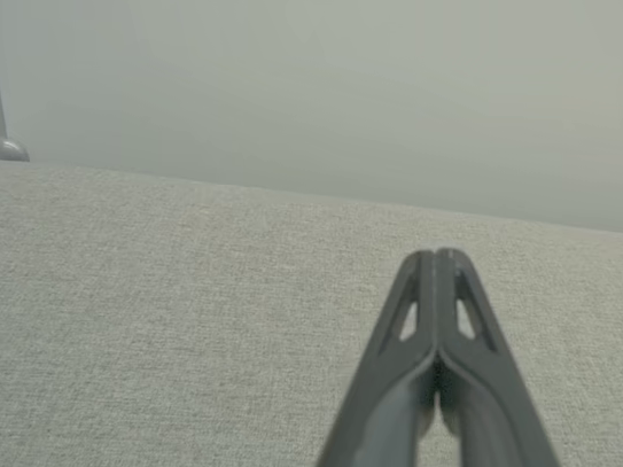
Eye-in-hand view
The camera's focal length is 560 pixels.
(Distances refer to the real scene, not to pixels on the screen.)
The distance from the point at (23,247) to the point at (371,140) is 41.3 centimeters.
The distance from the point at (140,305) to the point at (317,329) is 9.6 centimeters.
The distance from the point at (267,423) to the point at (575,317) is 20.7 centimeters.
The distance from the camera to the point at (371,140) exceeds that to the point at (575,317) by 33.7 centimeters.
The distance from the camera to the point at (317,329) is 31.3 centimeters.
